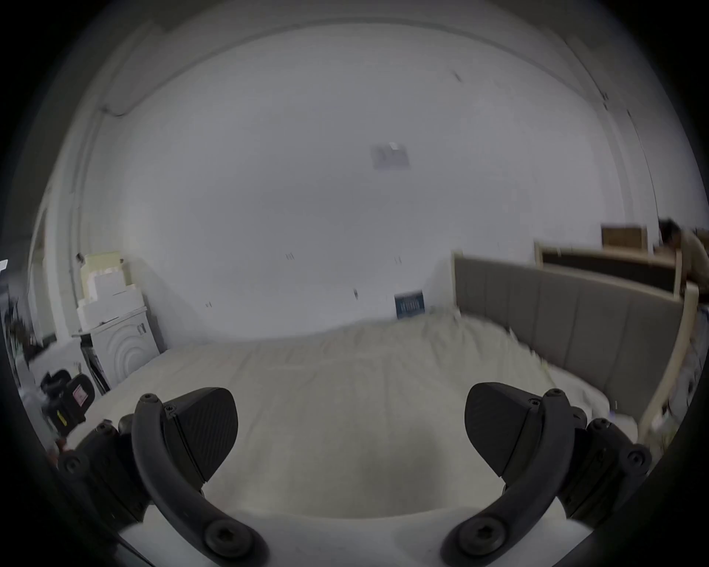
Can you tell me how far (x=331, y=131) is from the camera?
104.5cm

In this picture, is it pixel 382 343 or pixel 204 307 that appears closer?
pixel 382 343

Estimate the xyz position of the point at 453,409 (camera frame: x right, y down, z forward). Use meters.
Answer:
(0.251, 0.321, 0.436)

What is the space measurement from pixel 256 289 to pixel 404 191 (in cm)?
105.6

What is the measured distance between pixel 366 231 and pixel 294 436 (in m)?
1.027

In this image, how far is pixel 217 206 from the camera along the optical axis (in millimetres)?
1080

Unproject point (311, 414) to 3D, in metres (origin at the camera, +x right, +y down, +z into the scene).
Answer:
(-0.124, 0.375, 0.521)

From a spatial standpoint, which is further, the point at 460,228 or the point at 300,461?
the point at 460,228

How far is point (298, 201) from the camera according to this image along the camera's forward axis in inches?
43.72

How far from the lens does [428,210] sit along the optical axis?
1.151 m

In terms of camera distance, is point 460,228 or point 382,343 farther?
point 460,228

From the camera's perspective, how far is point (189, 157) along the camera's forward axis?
997mm

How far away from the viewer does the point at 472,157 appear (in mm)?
1095

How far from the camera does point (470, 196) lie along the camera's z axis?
44.99 inches

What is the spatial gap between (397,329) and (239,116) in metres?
1.676

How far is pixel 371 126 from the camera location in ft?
3.439

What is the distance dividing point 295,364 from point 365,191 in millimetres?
971

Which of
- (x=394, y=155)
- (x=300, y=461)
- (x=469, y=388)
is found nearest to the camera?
(x=300, y=461)

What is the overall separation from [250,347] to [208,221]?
83.5 centimetres

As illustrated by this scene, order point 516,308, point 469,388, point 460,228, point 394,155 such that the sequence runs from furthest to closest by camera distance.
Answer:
point 460,228, point 394,155, point 516,308, point 469,388

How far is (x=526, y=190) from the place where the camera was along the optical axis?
1139 millimetres

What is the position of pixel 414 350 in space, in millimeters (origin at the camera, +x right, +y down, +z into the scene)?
(231, 256, 765)

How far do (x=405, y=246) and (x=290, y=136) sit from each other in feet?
3.199
